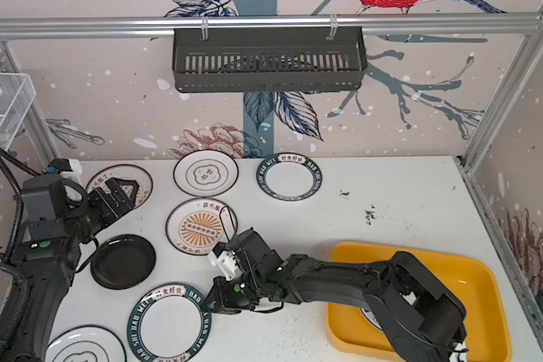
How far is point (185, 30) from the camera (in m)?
0.934
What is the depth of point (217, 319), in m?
0.937
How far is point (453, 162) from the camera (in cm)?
122.9
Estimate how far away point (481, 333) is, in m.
0.899
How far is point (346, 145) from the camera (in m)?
1.225
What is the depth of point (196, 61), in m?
0.952
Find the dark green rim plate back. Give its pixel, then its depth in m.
(288, 177), 1.189 m
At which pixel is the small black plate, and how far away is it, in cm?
(121, 263), 100.3 cm
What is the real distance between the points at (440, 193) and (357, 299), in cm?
69.7
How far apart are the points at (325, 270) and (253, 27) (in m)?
0.585
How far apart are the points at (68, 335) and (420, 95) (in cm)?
100.7
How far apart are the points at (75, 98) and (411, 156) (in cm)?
93.8
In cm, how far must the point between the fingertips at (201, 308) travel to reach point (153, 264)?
16.5
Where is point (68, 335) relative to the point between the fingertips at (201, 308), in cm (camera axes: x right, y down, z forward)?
-27.1, 4.8, -2.8
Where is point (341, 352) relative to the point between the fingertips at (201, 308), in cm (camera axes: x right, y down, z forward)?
28.6, 7.9, -3.9
